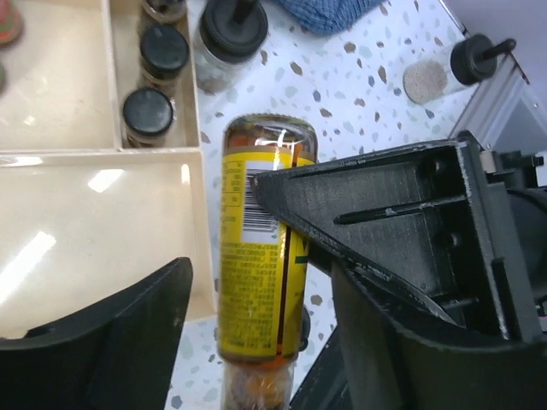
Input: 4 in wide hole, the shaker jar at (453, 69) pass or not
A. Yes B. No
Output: A
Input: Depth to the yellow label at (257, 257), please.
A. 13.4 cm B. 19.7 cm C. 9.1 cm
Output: A
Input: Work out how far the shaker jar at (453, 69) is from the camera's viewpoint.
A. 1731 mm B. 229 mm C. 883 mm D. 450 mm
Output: D
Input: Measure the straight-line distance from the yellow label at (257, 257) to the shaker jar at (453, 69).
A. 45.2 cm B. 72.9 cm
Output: A
